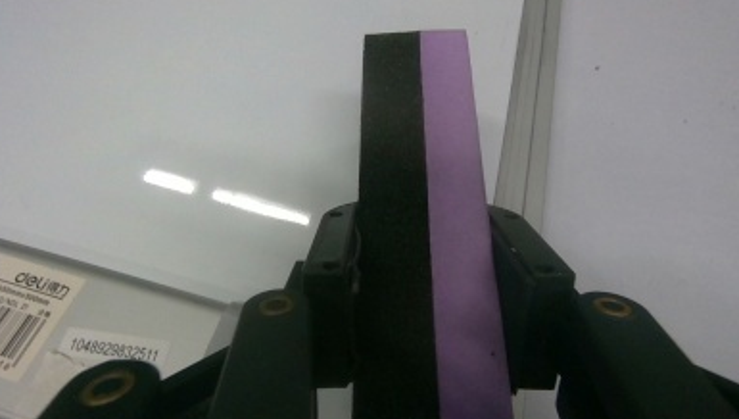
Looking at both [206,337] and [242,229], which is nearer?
[206,337]

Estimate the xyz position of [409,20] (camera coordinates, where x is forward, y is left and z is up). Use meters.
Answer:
(0.197, -0.019, 0.089)

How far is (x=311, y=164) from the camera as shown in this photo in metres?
0.161

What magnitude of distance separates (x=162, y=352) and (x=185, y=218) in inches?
1.94

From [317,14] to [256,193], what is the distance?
9.7 cm

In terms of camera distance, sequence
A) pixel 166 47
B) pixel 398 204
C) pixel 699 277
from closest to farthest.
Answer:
pixel 398 204, pixel 699 277, pixel 166 47

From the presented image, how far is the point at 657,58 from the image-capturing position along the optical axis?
197mm

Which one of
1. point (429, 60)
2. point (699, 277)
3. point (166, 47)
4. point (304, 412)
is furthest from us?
point (166, 47)

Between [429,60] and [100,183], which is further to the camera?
[100,183]

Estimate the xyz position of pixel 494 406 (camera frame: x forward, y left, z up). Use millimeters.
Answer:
(73, -22, -35)

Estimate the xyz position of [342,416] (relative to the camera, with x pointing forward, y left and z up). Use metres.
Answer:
(0.119, 0.008, -0.060)

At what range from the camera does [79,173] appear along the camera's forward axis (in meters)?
0.156

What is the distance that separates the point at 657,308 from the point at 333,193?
4.77 inches

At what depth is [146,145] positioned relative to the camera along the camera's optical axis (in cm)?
16.3

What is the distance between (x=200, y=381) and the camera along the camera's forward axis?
0.210 feet

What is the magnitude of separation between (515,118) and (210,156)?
0.401ft

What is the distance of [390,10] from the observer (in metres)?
0.200

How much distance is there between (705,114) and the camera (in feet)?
0.597

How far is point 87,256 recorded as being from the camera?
0.142 m

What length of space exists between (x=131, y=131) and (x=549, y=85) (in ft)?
0.579

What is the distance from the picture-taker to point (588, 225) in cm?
15.5

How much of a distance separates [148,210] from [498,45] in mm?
163

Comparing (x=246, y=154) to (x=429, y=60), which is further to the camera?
(x=246, y=154)
